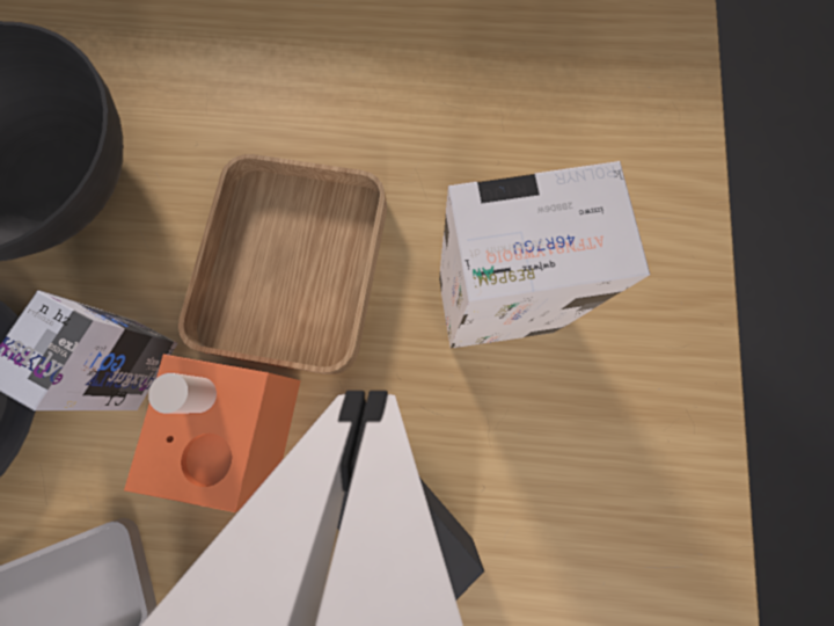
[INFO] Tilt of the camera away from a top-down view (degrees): 12
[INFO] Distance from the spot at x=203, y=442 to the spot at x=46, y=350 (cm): 10.2
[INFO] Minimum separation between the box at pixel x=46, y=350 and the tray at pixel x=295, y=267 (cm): 1.3
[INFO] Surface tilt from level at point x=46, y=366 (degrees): 0
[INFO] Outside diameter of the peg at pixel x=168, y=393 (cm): 2.1
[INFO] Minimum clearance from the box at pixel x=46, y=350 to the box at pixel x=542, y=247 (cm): 21.1
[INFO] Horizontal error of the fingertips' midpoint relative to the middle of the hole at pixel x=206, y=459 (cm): 11.5
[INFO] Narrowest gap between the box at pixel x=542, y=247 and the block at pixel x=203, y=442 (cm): 11.8
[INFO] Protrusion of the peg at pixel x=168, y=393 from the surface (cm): 3.4
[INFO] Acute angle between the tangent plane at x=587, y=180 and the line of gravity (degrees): 90
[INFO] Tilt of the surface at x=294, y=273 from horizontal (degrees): 0
